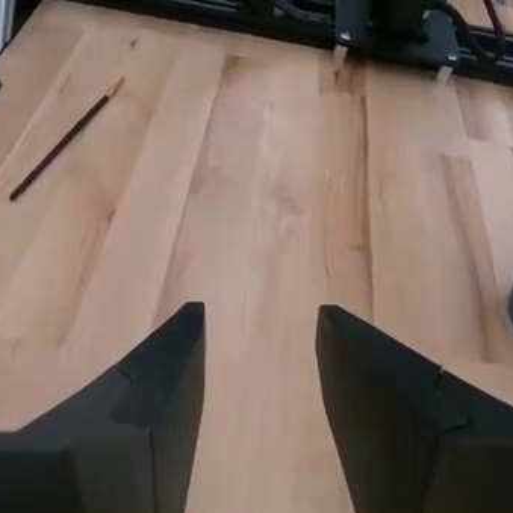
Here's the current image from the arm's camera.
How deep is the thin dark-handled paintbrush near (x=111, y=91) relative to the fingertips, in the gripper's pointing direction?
0.356 meters
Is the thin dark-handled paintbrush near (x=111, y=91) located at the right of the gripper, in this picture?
no
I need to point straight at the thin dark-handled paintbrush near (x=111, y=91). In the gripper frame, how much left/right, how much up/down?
0.108 meters left and 0.056 meters up
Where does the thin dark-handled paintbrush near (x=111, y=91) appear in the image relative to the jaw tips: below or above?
above
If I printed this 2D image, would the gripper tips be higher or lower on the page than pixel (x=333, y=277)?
lower
